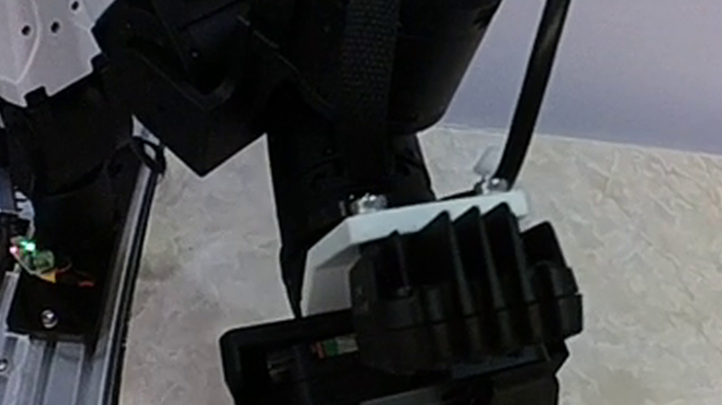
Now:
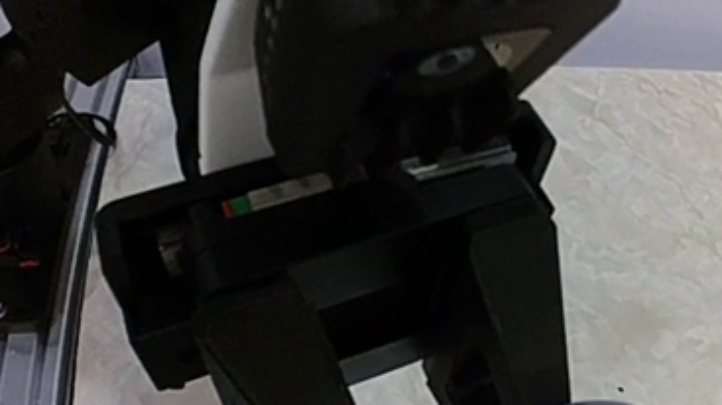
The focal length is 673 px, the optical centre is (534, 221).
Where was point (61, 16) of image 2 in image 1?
[183, 118]
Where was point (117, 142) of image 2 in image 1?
[165, 169]
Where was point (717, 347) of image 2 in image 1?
out of view
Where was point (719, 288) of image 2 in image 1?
[700, 365]
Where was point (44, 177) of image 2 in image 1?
[102, 202]
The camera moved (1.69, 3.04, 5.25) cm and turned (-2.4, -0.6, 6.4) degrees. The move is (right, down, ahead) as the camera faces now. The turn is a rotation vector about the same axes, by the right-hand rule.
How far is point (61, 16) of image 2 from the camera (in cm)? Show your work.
Same point in image 1: (183, 118)
Lens distortion: too large to triangulate
Depth by eye ≈ 16.2 cm
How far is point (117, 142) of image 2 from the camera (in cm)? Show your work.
Same point in image 1: (165, 169)
Lens distortion: too large to triangulate
Depth by eye ≈ 44.5 cm
